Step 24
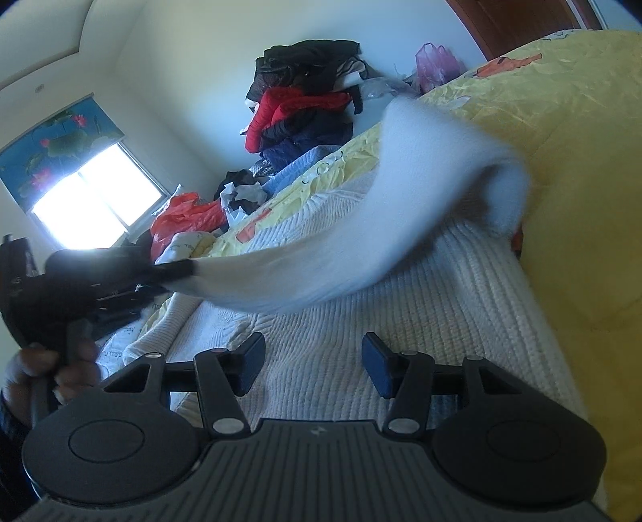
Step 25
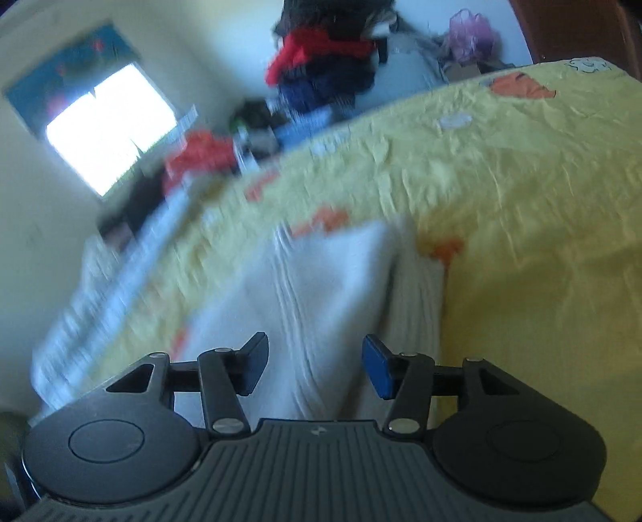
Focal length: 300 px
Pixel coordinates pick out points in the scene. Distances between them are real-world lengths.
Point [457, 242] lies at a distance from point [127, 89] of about 2.90m.
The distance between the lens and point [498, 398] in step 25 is 0.06m.
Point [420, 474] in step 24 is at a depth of 0.04m.
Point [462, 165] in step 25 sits 0.30m from the camera.
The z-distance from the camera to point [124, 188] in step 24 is 2.18m.
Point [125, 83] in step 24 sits 2.25m from the camera.
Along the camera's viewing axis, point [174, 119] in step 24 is 2.53m out.
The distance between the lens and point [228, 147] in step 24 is 2.60m.
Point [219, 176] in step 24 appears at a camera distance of 2.89m.
